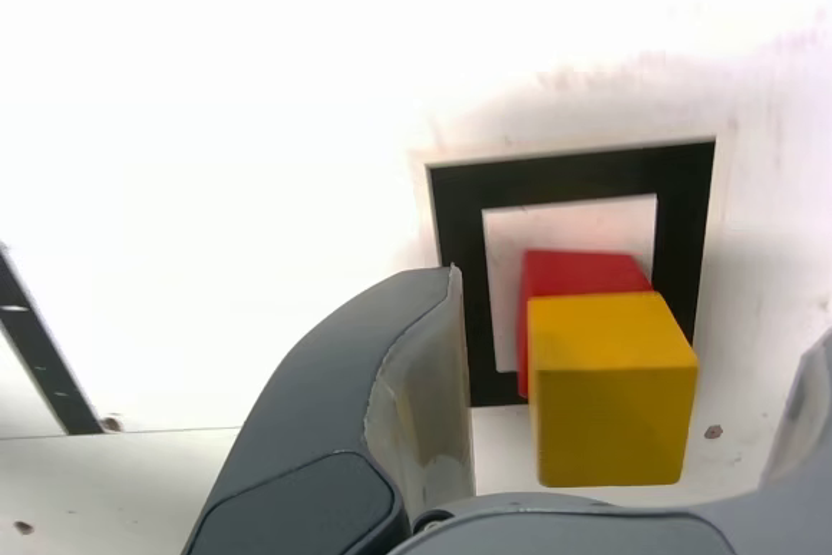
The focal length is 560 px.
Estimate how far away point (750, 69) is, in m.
0.174
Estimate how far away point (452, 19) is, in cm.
17.1
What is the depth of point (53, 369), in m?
0.245
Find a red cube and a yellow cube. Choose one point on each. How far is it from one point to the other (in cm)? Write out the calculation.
Red cube: at (583, 276), depth: about 18.9 cm
Yellow cube: at (608, 390), depth: about 14.3 cm
Difference in the image plane: about 3.4 cm
Depth difference = 18.9 - 14.3 = 4.6 cm
Total distance = sqrt(difference in the image plane^2 + depth difference^2) = sqrt(3.4^2 + 4.6^2) = 5.7 cm
